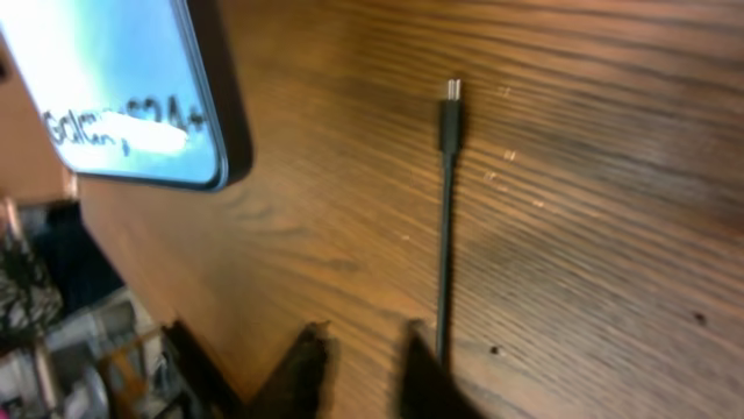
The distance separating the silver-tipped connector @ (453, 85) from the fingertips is 0.103m.
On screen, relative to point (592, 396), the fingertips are higher.
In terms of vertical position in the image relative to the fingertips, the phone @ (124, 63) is further up.
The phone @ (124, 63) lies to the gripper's left.
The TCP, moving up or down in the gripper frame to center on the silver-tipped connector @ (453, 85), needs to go 0.054m up.
